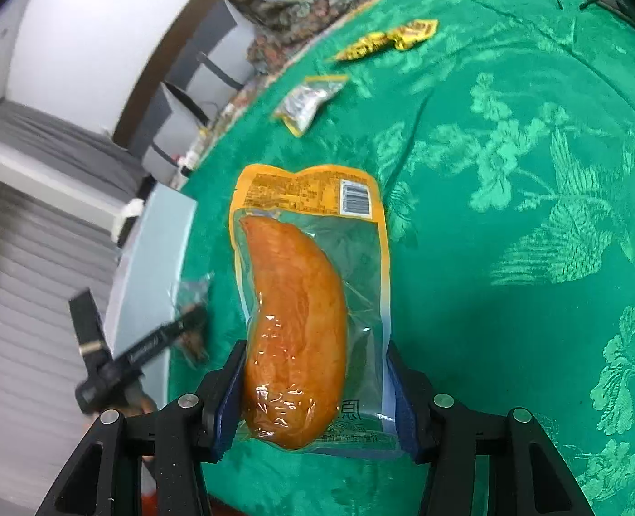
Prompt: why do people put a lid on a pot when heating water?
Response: The lid traps heat, so the water boils sooner.

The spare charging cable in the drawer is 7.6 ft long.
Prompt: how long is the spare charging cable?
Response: The spare charging cable is 7.6 ft long.

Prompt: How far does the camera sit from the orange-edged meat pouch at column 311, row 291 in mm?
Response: 103 mm

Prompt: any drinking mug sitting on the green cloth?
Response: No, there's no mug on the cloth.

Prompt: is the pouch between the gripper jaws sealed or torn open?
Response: It looks sealed.

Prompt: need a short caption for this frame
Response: Gripper over packaged meat on green floral cloth

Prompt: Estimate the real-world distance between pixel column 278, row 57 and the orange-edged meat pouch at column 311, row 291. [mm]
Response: 1080 mm

